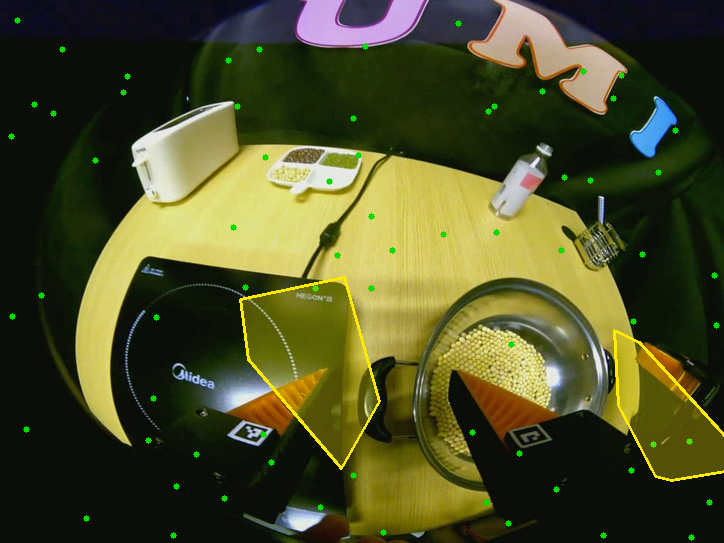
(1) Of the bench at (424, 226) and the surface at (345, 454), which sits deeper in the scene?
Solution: bench at (424, 226)
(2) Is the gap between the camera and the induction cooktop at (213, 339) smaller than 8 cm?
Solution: nope
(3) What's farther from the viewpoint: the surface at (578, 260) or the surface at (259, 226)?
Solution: surface at (578, 260)
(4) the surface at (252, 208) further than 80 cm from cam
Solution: nope
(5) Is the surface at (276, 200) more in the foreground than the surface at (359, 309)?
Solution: nope
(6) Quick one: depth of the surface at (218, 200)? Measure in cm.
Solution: 35.2
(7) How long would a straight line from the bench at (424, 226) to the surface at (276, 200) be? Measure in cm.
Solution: 24.7
